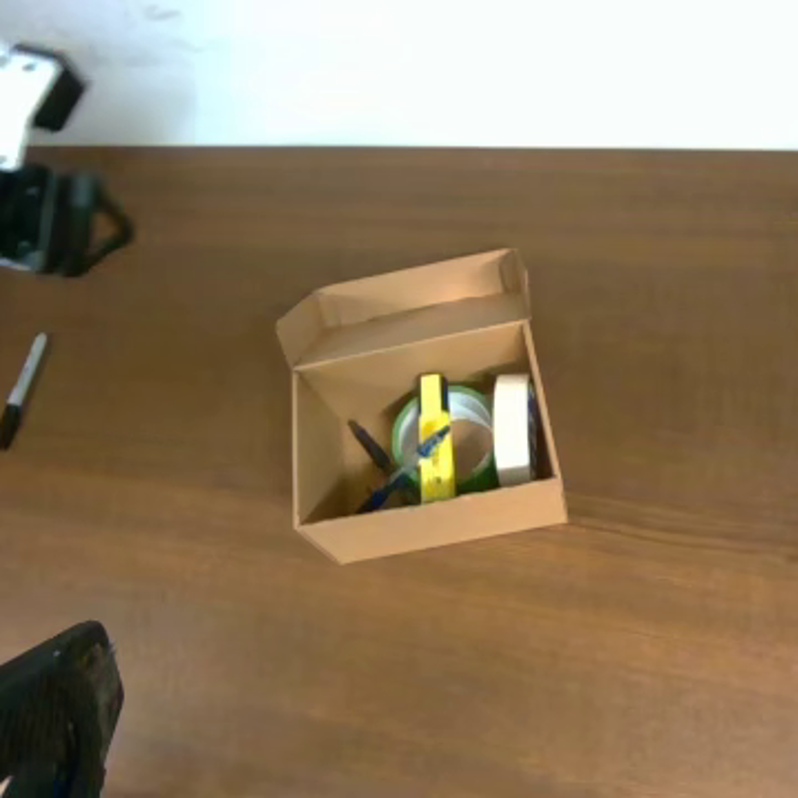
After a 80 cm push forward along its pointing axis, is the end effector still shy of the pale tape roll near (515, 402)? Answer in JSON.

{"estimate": false}

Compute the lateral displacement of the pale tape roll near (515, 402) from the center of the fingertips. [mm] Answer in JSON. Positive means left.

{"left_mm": -29}

